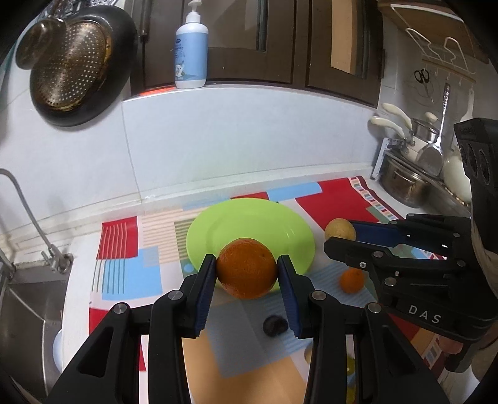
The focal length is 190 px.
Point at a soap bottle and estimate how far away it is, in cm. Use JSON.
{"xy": [194, 76], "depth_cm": 26.3}
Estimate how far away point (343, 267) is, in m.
0.29
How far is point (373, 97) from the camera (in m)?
0.48
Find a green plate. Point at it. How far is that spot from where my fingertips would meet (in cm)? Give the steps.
Where the fingertips would meet: pixel (246, 260), depth ~ 13.1 cm
Green plate: pixel (268, 222), depth ~ 36.6 cm
Ahead = object depth - fingertip depth = 36.6 - 13.1 = 23.5 cm
Right of the fingertips ~ 4.2 cm
Down from the fingertips ~ -1.2 cm
Total distance = sqrt(ahead**2 + right**2 + down**2) = sqrt(23.5**2 + 4.2**2 + (-1.2)**2) = 23.9 cm
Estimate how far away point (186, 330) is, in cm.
6.3
